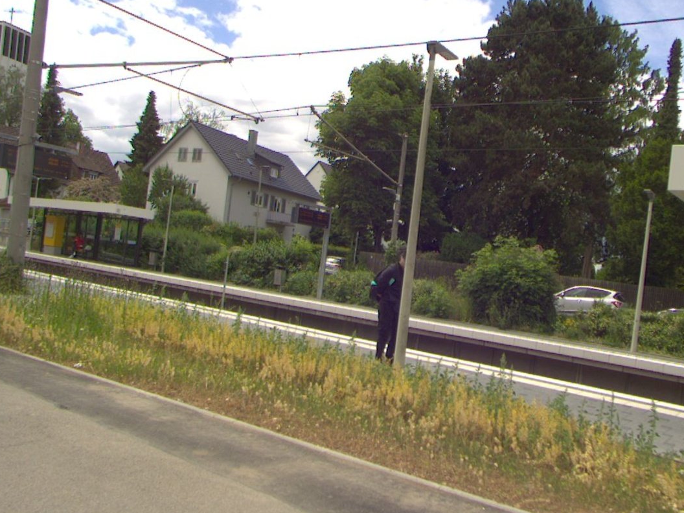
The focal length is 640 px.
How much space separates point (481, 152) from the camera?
122ft

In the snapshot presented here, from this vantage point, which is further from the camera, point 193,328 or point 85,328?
point 85,328

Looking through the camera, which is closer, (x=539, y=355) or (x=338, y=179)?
(x=539, y=355)

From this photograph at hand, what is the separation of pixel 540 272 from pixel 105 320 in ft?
46.5

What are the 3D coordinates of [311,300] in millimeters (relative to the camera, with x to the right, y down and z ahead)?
(-1026, 1475, 22240)

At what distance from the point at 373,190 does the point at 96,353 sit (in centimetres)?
2975

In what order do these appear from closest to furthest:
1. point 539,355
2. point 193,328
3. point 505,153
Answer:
point 193,328
point 539,355
point 505,153

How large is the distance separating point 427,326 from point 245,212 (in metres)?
38.3

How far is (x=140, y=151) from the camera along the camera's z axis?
72.9m

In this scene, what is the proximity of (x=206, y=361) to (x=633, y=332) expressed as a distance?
14.3 meters

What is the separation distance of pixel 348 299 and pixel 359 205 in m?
13.4

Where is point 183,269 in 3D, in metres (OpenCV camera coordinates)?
(-7.18, 0.59, 29.49)

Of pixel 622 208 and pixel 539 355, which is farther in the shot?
pixel 622 208

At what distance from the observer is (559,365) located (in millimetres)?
16073

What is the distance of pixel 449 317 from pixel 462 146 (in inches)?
653

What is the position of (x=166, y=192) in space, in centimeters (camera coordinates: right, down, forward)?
(-1391, -493, 5188)

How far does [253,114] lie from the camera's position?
67.2ft

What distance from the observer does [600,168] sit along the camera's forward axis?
29369 millimetres

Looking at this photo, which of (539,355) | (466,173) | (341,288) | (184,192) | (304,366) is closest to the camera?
(304,366)

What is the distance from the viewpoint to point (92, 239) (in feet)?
110

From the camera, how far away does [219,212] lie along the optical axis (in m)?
52.3

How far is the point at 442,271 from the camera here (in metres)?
33.1

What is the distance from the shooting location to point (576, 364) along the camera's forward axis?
15758 millimetres
